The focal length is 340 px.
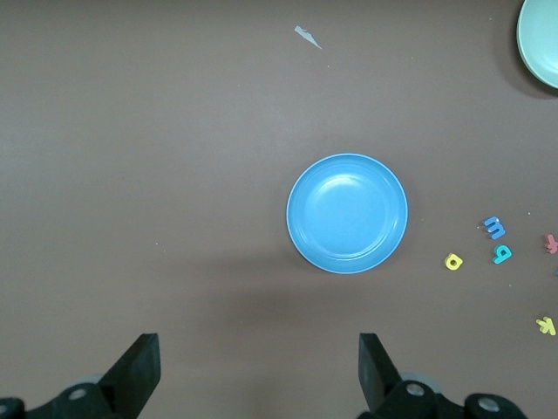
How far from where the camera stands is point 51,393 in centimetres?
61.5

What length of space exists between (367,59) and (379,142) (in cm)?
13.5

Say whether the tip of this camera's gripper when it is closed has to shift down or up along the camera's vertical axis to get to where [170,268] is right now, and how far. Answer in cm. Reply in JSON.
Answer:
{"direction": "down", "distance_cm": 3.4}

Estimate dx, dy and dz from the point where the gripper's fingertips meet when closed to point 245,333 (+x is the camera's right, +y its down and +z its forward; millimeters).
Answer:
(-54, 152, 435)

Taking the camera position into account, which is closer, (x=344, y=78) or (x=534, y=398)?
(x=344, y=78)

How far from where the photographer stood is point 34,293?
23.52 inches

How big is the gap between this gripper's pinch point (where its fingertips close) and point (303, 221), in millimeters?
405

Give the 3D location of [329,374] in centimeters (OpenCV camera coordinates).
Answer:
(8.5, 28.8, 60.4)

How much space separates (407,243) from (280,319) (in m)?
0.26

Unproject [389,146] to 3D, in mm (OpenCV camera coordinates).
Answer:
(179, -112, 562)

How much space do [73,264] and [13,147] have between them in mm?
221

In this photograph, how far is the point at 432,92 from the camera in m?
0.55

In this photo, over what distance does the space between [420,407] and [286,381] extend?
56.7cm

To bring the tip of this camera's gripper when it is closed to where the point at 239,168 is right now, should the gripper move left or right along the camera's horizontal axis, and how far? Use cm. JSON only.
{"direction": "left", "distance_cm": 6.1}

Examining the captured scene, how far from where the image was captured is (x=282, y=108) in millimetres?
558

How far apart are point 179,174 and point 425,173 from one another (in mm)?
416

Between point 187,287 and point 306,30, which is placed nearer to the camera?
point 306,30

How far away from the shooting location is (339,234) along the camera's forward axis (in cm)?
57.0

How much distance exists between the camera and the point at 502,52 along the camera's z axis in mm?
543

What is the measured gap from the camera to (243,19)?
21.42 inches

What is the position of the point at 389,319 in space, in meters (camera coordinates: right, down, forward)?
(0.189, 0.187, 0.592)

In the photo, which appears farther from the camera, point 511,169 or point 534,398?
point 534,398

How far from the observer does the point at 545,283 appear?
22.91 inches

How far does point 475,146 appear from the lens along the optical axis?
0.56m

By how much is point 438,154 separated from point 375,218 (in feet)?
0.50
